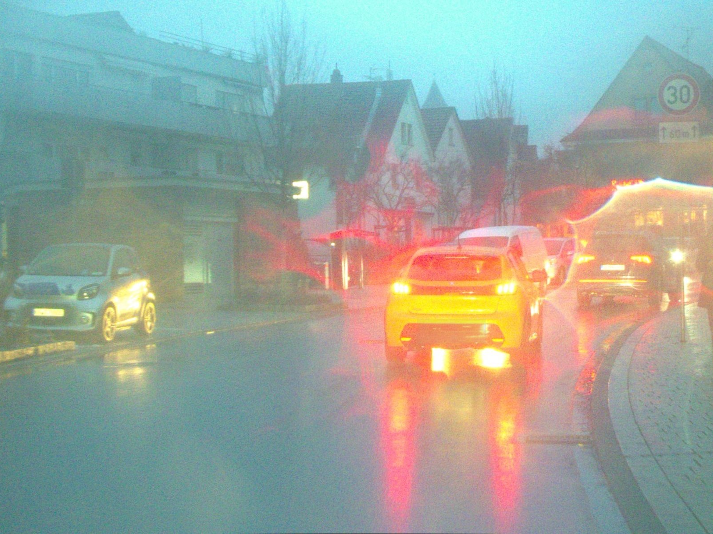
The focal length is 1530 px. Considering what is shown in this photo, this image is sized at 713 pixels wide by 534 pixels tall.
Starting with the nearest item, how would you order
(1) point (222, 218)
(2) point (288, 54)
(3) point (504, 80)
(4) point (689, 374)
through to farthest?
1. (4) point (689, 374)
2. (2) point (288, 54)
3. (1) point (222, 218)
4. (3) point (504, 80)

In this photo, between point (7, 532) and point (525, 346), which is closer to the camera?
point (7, 532)

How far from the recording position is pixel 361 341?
17482 millimetres

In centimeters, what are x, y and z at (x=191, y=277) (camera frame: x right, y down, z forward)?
(-394, 26, 3653)

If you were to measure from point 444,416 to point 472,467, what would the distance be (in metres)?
0.66

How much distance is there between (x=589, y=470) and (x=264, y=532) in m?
2.95

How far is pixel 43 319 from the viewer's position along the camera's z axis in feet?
76.4

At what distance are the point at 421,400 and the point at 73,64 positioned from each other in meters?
44.1

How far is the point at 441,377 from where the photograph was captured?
57.1 ft

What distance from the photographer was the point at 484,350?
56.9 ft

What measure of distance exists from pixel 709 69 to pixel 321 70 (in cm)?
1485

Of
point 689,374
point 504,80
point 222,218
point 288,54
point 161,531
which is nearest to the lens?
point 161,531

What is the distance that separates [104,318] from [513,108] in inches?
1017

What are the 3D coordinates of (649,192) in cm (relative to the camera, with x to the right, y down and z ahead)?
(405, -102, 2105)

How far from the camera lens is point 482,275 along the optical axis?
17407mm

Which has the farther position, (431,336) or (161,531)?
(431,336)

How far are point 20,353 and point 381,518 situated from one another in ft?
40.7

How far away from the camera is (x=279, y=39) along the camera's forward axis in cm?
3425

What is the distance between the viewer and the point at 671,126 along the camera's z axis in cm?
2088

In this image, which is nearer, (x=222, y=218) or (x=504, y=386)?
(x=504, y=386)

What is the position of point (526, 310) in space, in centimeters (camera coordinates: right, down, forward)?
(194, 50, 1746)

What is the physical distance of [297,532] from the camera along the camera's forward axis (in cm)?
803

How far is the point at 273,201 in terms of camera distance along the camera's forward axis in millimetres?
40400
